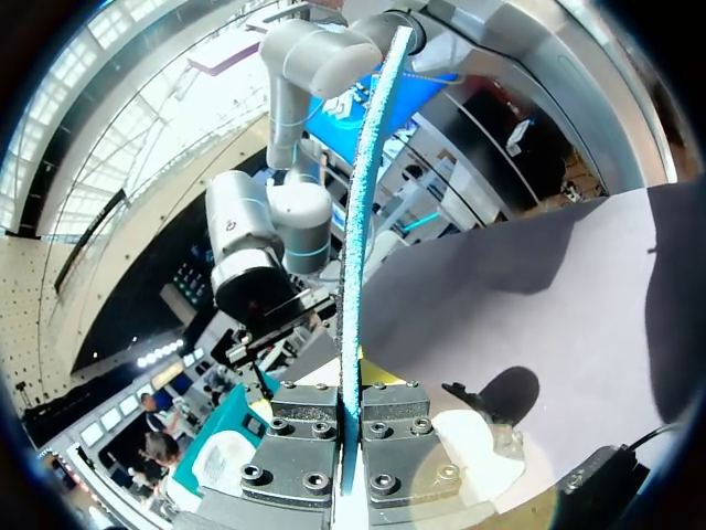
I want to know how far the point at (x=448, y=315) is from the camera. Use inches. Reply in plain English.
The camera is separated from the point at (x=448, y=315) by 12.8 inches.
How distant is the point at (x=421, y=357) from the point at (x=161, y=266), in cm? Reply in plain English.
A straight line from the point at (x=161, y=266) to the point at (x=421, y=357) would be 640.3 centimetres long.
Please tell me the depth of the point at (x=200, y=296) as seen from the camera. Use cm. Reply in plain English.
The depth of the point at (x=200, y=296) is 497.5 centimetres.
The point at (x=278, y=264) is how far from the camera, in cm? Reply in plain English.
The point at (x=278, y=264) is at a depth of 21.3 centimetres.
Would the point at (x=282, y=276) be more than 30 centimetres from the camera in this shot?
Nope
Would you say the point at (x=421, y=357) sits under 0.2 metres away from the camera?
Nope
